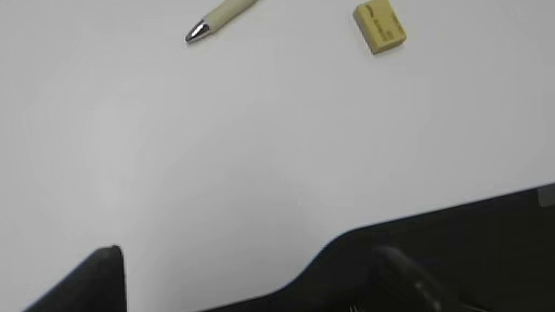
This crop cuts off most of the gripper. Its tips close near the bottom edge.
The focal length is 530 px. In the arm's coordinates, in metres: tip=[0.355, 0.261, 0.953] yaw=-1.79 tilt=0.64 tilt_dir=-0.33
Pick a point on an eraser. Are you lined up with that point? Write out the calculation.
Eraser: pixel (376, 18)
Where the gripper would land if lowered straight down: (211, 292)
Error right in the image ≈ 0.102 m
Error up in the image ≈ 0.168 m
Image right, in the arm's axes = (cos(yaw), sin(yaw)) = (cos(-1.79), sin(-1.79)) = (-0.217, -0.976)
Image up, in the arm's axes = (-sin(yaw), cos(yaw)) = (0.976, -0.217)
Move = error right × image right + error up × image up = 0.102 × (-0.217, -0.976) + 0.168 × (0.976, -0.217) = (0.142, -0.136) m
Goal = tip + move = (0.355, 0.261) + (0.142, -0.136) = (0.497, 0.125) m
Length of the move = √(0.142² + (-0.136)²) = 0.197 m
Lined up (within 0.02 m)? 0.197 ≥ 0.02, so no
